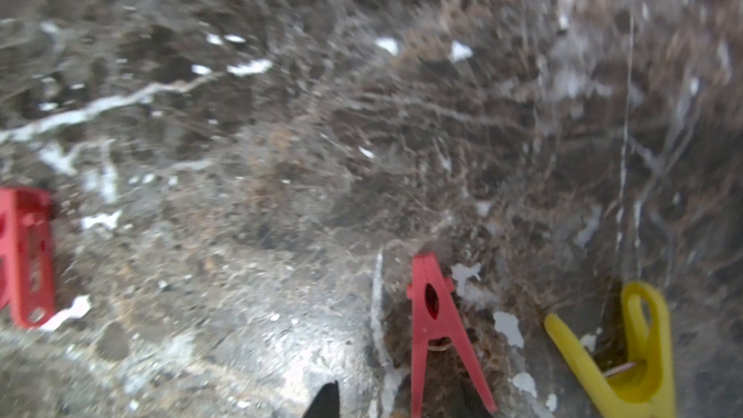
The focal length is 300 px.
Getting the TCP in line with the red clothespin at x=428, y=316 takes 0.012 m to the right and 0.013 m up.
Relative to the camera, the red clothespin at x=428, y=316 sits at a depth of 0.105 m.
